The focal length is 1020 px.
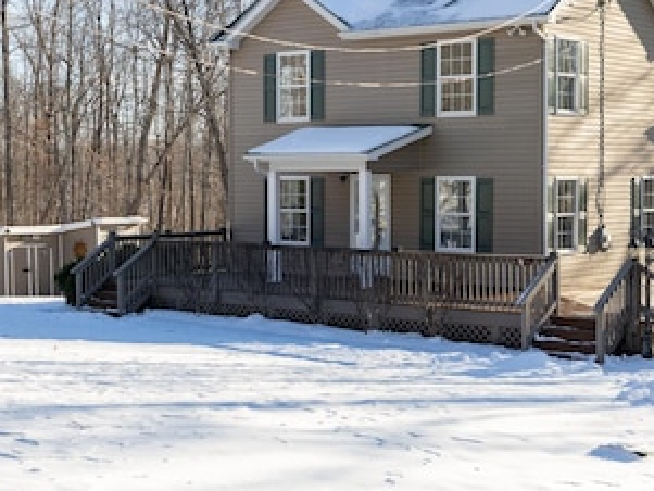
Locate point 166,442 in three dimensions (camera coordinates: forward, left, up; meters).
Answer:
(8.50, 1.34, -1.63)

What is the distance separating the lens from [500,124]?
20362mm

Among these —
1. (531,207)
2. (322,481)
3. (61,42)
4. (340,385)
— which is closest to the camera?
(322,481)

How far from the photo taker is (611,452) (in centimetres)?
926

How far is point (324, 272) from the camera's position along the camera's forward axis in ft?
61.1

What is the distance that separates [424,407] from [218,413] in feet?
8.21

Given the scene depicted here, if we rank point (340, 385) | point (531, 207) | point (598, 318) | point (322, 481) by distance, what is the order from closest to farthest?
point (322, 481), point (340, 385), point (598, 318), point (531, 207)

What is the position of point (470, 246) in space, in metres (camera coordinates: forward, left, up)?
(20.81, -2.90, -0.02)

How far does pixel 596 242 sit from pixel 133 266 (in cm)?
951

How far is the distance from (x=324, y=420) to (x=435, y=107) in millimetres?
12154

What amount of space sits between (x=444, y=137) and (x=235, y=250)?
16.1 feet

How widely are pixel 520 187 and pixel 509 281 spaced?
4140 millimetres

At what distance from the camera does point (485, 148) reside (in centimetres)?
2058

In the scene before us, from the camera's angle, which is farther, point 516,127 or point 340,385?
point 516,127

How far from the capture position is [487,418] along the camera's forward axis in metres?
10.8

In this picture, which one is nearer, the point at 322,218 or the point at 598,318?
the point at 598,318

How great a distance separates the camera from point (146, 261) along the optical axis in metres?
20.8

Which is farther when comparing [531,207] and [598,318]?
[531,207]

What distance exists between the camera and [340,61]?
22.4 meters

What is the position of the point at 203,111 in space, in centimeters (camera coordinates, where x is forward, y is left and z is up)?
(4657, 568, 612)

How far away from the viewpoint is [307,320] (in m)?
18.8

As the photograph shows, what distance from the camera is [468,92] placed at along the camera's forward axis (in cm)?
2079

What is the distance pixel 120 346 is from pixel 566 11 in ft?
37.1
